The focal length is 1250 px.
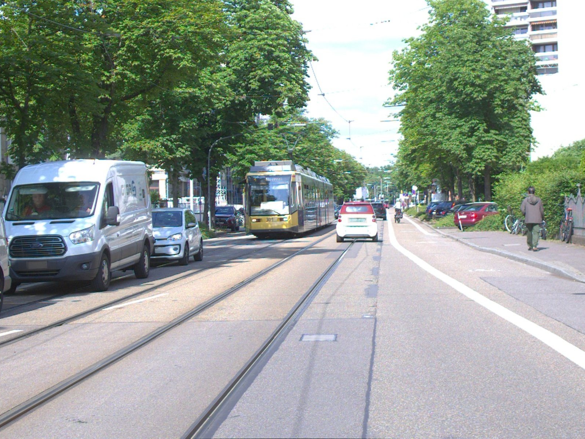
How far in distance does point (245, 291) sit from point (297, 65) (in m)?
49.2

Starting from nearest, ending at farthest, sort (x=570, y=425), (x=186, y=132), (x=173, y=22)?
(x=570, y=425)
(x=173, y=22)
(x=186, y=132)

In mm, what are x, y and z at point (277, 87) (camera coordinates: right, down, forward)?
(-840, -7428, 71228)

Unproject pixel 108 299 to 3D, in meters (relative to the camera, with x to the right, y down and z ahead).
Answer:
(-2.99, 1.28, 20.32)

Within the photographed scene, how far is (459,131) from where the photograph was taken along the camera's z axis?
7159 cm

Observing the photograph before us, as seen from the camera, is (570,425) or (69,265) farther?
(69,265)

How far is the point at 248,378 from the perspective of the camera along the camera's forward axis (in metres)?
10.9

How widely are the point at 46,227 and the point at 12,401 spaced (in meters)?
12.5

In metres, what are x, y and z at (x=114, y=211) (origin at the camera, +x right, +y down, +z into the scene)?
(-3.26, -0.15, 22.96)

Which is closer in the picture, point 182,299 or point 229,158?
point 182,299

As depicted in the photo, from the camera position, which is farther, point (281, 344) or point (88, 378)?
point (281, 344)

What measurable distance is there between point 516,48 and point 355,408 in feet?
221

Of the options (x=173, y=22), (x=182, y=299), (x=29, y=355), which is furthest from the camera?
(x=173, y=22)

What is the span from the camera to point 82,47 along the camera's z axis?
36.7 meters

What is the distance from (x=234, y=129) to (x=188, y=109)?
41.2 feet

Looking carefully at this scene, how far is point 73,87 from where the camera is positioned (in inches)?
1482

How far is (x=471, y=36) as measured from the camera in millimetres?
72625

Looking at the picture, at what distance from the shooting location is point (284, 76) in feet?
253

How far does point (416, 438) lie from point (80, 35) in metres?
31.4

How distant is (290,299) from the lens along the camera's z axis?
63.1 feet

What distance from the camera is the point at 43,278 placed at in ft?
71.8

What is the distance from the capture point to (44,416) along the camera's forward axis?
9.18m

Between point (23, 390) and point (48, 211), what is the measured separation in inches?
550
